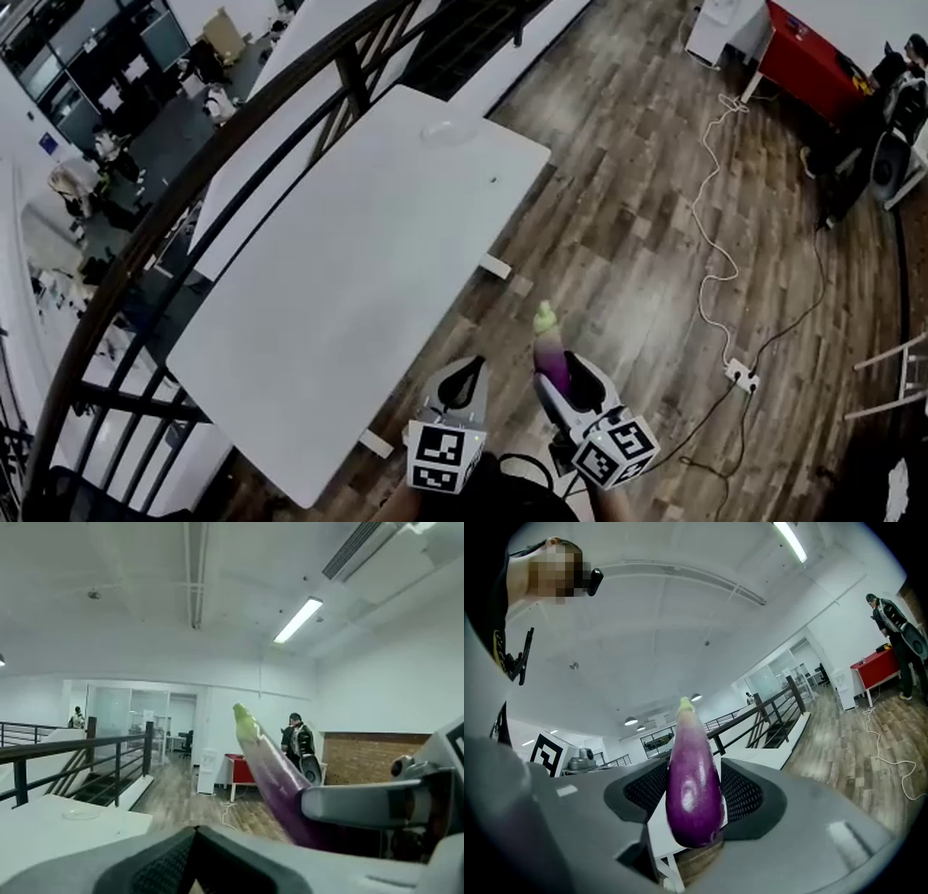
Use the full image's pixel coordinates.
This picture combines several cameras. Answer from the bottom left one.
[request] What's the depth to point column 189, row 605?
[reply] 3.15 m
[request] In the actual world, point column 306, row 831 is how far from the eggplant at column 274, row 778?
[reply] 0.05 m
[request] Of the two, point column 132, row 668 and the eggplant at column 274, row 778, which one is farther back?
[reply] Point column 132, row 668
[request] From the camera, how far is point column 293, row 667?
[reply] 4.35 m
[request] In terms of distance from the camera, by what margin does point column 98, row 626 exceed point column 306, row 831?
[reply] 3.28 m
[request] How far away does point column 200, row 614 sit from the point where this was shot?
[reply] 3.47 m
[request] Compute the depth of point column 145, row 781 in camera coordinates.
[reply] 3.04 m
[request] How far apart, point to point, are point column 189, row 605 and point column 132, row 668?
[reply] 1.76 m
